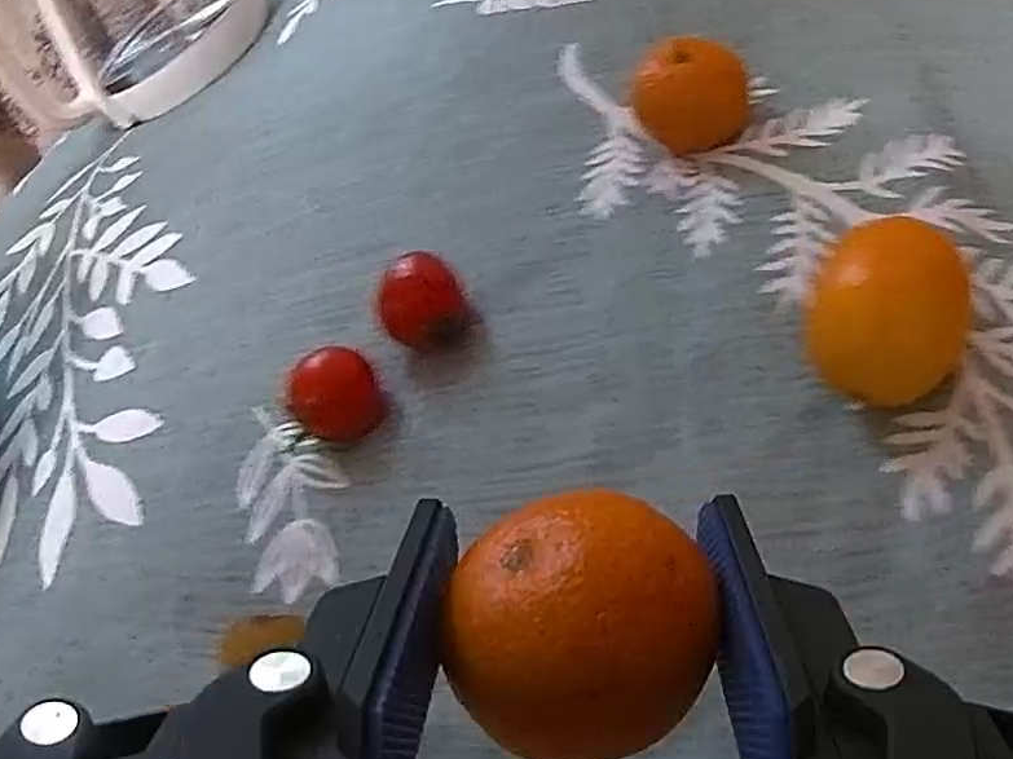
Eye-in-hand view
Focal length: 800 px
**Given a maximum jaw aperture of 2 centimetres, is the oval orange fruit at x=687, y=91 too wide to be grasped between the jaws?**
Yes.

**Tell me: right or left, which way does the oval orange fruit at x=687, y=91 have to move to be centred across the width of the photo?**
left

